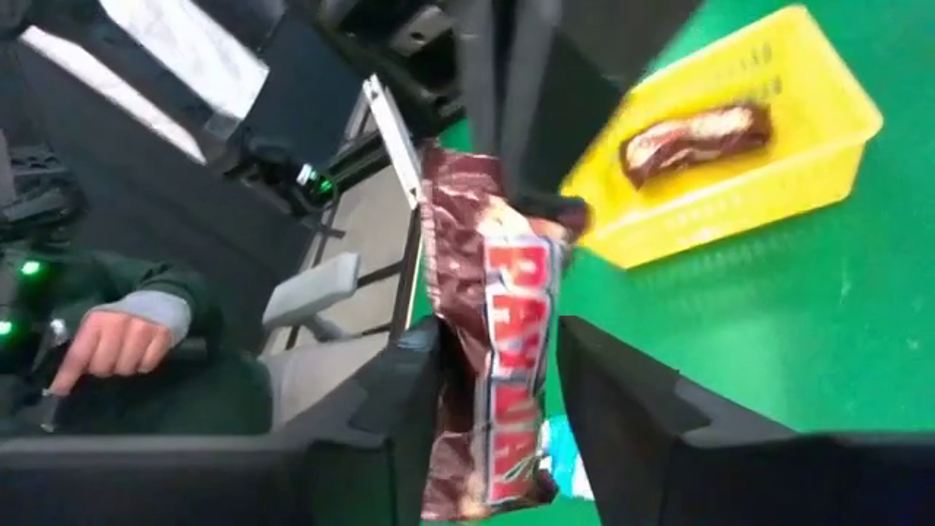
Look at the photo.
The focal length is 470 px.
Input: Suppose the dark brown candy bar located at (728, 130) was the goal and the gripper had been traveling to the left as the camera sees it. Has it overshot or stopped short?
Output: overshot
Input: If the dark brown candy bar located at (728, 130) were slid right in the camera's view with the gripper held still, would the two get closer?
Output: no
